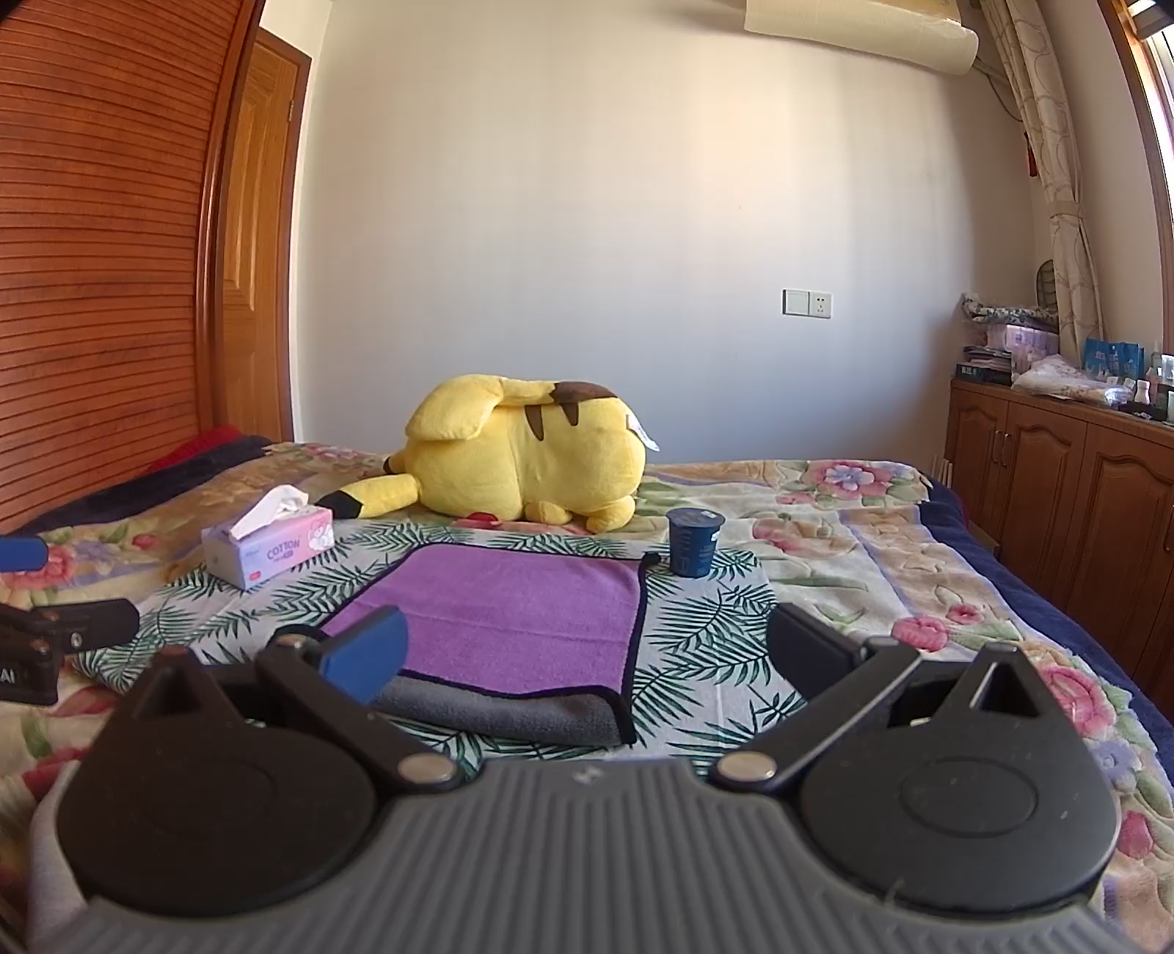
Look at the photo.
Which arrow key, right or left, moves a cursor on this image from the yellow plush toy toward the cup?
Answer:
right
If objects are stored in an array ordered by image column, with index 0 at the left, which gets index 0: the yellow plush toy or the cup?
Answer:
the yellow plush toy
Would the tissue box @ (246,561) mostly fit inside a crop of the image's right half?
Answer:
no
